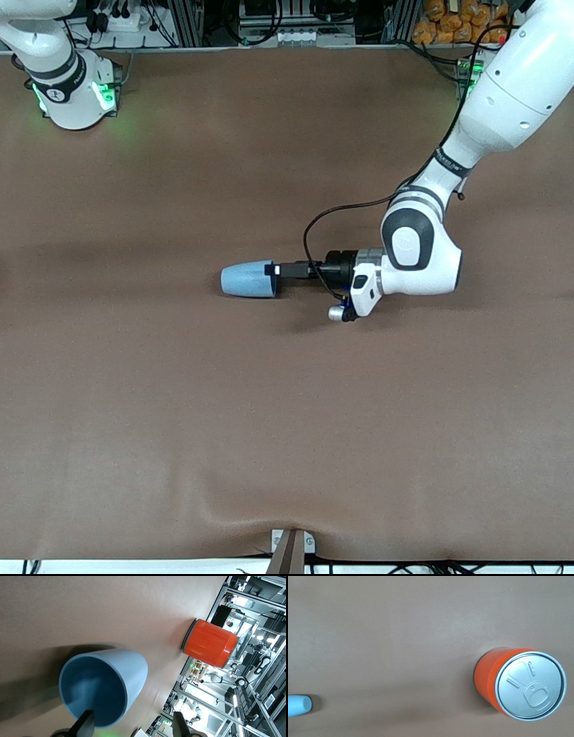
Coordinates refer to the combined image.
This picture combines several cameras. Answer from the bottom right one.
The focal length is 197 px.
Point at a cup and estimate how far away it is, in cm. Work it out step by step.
Location: (288, 706)
Opposite edges: (289, 695), (291, 716)
Size in the image = √((291 − 289)² + (716 − 695)²) = 21 px
Actual size ≈ 7.1 cm
Distance = focal length × actual size / size in the image = 197 × 7.1 / 21 = 66.6 cm
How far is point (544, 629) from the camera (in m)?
0.622
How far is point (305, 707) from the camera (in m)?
0.631
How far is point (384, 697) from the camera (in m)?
0.669
